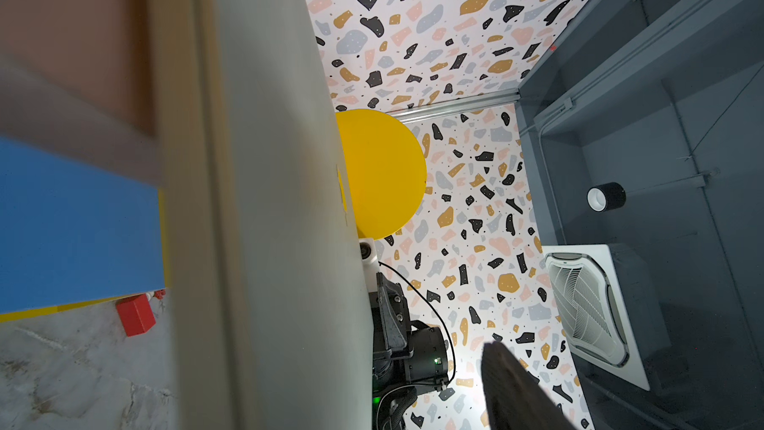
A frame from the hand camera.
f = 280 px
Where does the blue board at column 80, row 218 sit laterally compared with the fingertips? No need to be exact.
Left 32 cm.
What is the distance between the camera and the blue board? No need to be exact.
28 cm.
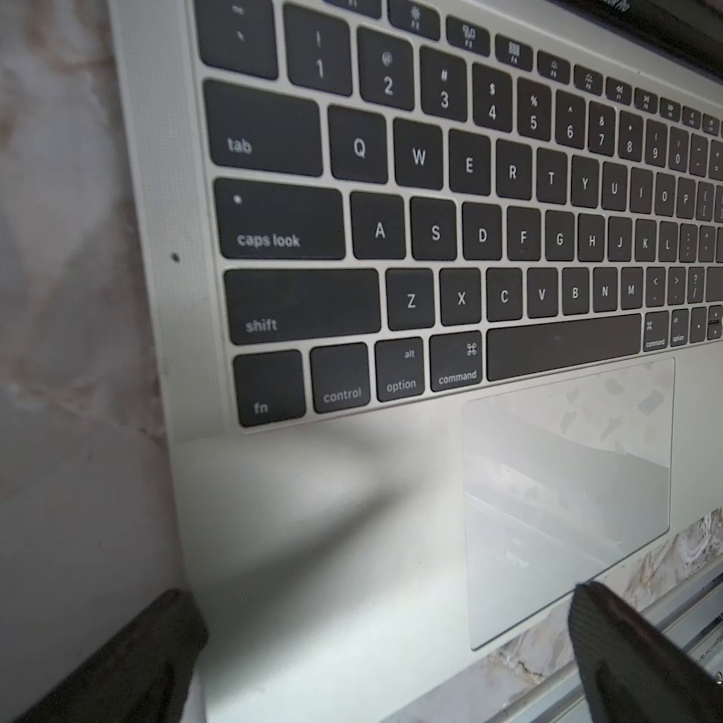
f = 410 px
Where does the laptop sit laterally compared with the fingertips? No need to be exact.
Right 2 cm.
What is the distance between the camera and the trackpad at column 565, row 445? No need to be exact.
16 cm.
